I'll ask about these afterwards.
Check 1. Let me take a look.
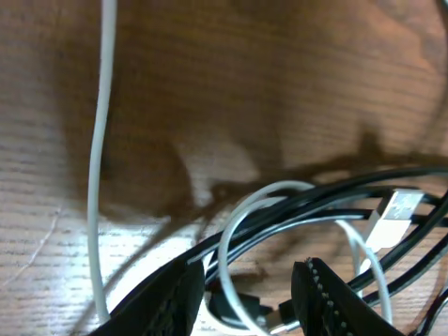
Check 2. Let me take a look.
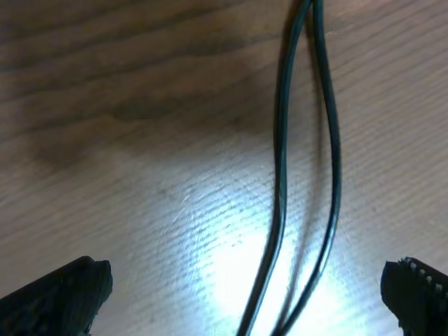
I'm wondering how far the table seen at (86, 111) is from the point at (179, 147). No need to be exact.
Somewhere around 4 cm.
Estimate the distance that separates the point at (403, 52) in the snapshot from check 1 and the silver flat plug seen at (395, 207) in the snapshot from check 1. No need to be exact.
About 6 cm apart.
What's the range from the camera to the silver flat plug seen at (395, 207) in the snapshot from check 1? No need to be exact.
The silver flat plug seen at (395, 207) in the snapshot from check 1 sits about 10 cm away.
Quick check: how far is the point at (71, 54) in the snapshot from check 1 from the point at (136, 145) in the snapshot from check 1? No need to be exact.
Roughly 3 cm.
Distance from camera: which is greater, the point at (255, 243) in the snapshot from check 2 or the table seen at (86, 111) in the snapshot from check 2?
It's the point at (255, 243) in the snapshot from check 2.
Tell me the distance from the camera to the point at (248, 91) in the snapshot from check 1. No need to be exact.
About 10 cm.
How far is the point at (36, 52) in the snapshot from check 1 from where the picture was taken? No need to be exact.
Somewhere near 9 cm.
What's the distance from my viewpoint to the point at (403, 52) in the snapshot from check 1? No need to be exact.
Estimated at 11 cm.
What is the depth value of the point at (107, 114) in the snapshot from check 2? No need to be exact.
Estimated at 14 cm.
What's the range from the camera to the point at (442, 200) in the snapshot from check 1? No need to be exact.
Approximately 11 cm.
